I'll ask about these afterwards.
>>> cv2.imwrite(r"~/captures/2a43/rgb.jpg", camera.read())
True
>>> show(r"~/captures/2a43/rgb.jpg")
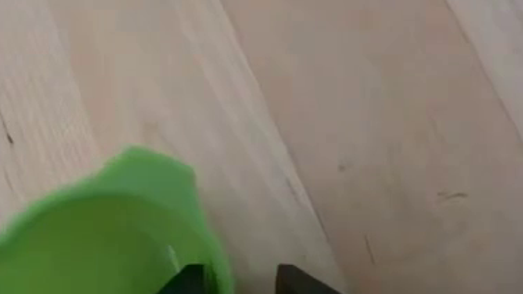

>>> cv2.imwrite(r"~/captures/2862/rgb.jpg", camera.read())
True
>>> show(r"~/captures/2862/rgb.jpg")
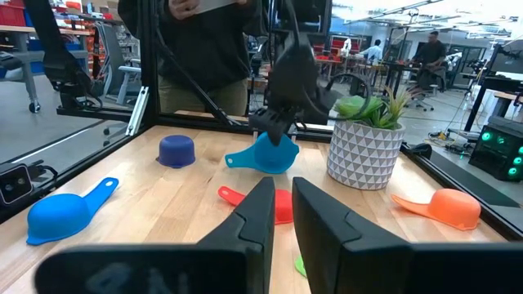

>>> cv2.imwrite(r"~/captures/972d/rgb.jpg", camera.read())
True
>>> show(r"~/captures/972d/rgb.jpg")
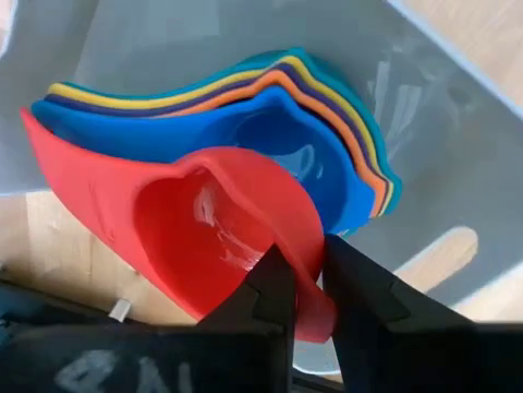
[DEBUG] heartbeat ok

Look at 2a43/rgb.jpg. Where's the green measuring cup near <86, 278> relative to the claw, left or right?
left

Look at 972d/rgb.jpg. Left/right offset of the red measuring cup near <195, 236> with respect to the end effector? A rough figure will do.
left by 4 centimeters

